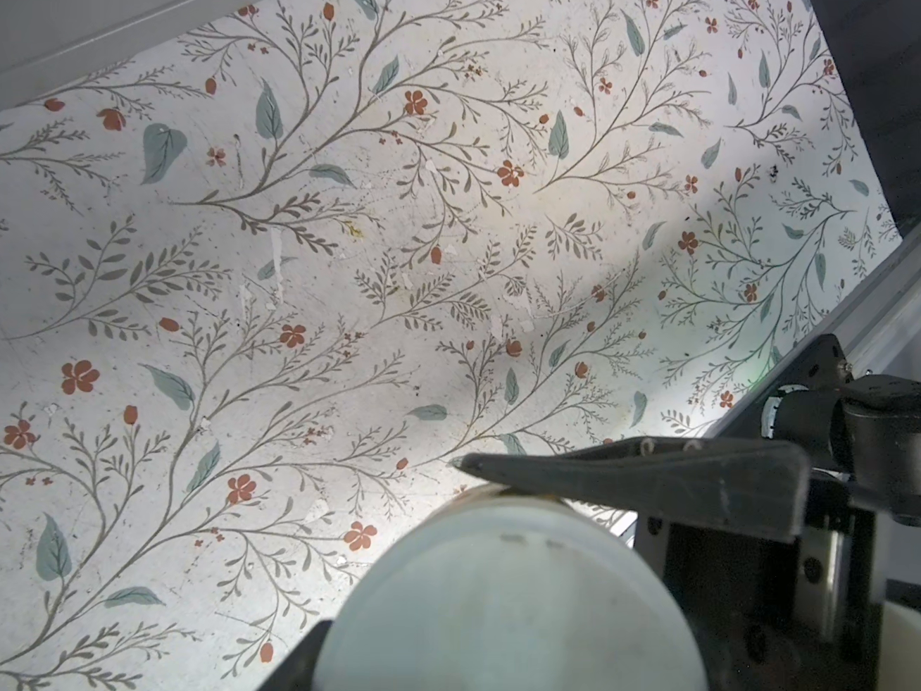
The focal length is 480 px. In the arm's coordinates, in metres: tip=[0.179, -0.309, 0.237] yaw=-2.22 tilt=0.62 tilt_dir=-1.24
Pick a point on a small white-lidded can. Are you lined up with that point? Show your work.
Small white-lidded can: pixel (510, 654)
Spot straight below the gripper: (502, 649)
Error right in the image ≈ -0.002 m
Error up in the image ≈ 0.005 m
Image right, in the arm's axes = (cos(yaw), sin(yaw)) = (cos(-2.22), sin(-2.22)) = (-0.605, -0.797)
Image up, in the arm's axes = (-sin(yaw), cos(yaw)) = (0.797, -0.605)
Move = error right * image right + error up * image up = -0.002 * (-0.605, -0.797) + 0.005 * (0.797, -0.605) = (0.005, -0.001) m
New position = tip + move = (0.179, -0.309) + (0.005, -0.001) = (0.184, -0.310) m
Length of the move = sqrt(0.005^2 + (-0.001)^2) = 0.005 m
Lined up (within 0.02 m)? 0.005 < 0.02, so yes
